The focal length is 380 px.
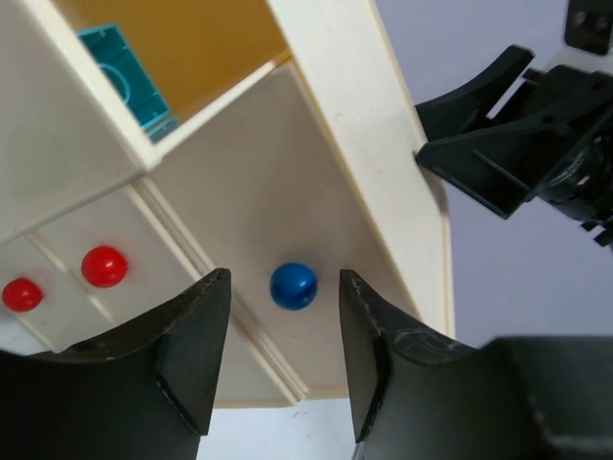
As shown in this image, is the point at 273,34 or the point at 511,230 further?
the point at 511,230

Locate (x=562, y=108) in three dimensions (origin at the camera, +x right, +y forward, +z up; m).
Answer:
(0.153, 0.231, 0.072)

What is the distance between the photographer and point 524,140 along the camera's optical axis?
243 millimetres

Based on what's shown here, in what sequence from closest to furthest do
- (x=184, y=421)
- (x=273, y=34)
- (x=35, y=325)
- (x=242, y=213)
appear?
(x=184, y=421), (x=273, y=34), (x=242, y=213), (x=35, y=325)

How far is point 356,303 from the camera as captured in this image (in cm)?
10.6

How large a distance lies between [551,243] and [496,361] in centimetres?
62.9

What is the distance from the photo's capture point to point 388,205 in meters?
0.155

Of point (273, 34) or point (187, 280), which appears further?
point (187, 280)

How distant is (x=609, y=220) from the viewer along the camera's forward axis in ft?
0.979

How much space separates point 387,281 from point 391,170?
58 mm

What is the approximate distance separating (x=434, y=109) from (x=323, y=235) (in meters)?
0.191

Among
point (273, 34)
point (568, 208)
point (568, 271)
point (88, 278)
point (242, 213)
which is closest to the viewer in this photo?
point (273, 34)

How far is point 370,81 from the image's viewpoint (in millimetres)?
187

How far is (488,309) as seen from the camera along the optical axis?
637 millimetres

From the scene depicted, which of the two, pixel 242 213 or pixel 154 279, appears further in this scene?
pixel 154 279

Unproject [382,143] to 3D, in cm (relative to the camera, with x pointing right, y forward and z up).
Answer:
(3.4, 17.5, 3.9)

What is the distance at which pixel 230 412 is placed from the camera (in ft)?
1.220

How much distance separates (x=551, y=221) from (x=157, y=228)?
0.576 m

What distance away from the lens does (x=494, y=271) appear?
0.611 meters

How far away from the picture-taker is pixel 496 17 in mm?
494

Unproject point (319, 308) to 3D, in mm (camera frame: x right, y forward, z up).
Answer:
(6, 162, -33)

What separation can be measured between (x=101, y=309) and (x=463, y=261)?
0.557m

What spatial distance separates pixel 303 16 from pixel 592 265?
1.998 ft
